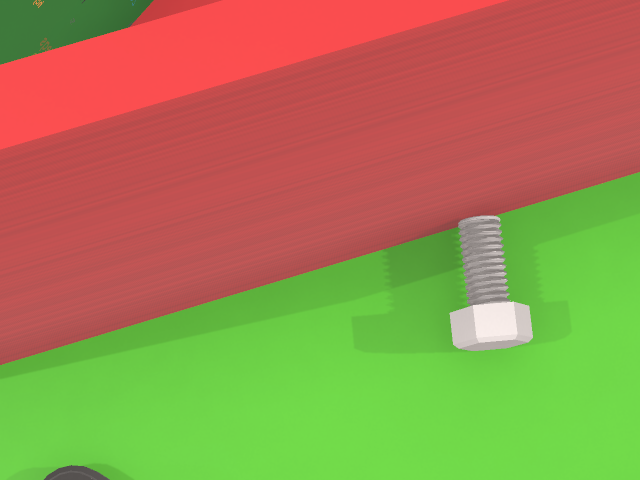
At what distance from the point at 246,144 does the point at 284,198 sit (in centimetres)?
4.7

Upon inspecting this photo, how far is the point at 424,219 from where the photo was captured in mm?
363

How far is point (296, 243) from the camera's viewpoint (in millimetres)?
344

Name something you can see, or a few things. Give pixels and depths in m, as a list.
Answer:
- bolt (487,292): 0.368 m

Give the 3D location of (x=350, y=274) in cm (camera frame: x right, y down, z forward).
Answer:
(0.9, 1.0, 38.4)

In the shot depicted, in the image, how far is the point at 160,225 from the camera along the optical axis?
0.29m

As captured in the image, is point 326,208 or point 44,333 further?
point 44,333

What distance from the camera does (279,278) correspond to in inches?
14.97

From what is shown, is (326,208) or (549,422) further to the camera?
(549,422)

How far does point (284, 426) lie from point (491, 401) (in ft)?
0.19

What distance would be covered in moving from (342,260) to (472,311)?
0.136 feet

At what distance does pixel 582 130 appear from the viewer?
320 mm

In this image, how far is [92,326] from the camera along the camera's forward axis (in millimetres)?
367

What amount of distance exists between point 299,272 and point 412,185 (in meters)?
0.07

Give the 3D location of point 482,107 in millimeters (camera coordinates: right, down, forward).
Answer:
(33, -27, 276)

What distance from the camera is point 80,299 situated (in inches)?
13.07

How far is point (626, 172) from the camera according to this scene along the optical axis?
384 millimetres

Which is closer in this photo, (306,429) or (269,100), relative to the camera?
(269,100)
